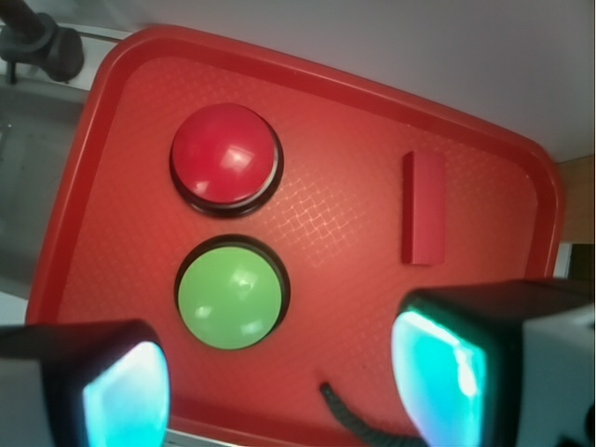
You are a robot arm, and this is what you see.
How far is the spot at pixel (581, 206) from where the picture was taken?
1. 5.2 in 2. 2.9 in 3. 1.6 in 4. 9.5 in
4

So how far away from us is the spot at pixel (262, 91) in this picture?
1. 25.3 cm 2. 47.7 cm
1

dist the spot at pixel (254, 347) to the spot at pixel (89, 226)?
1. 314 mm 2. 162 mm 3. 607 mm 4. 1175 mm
2

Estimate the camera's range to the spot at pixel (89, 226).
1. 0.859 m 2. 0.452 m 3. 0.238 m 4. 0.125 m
3

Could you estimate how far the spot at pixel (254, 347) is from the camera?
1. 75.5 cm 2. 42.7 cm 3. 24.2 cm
3

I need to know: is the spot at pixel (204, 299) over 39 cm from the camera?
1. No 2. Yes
1

